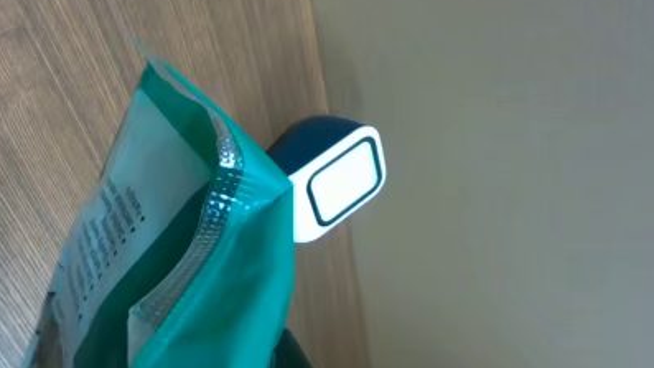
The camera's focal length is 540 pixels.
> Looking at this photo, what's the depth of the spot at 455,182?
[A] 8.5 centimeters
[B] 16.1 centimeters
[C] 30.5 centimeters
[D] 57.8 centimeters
D
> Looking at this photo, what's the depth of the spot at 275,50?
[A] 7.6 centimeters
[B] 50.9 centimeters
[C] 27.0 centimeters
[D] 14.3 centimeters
B
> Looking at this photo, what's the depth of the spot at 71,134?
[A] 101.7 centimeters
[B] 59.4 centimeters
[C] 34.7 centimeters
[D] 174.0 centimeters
C
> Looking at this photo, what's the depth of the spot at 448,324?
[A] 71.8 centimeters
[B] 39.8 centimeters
A
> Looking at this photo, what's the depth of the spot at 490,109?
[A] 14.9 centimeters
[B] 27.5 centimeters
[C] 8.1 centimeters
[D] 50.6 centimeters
D
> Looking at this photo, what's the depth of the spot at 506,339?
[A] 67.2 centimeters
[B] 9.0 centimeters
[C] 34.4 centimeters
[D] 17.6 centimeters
A
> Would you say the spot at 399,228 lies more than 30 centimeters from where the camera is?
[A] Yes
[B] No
A
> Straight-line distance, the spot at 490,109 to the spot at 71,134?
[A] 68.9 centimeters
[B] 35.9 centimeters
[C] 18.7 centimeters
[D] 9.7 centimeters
B
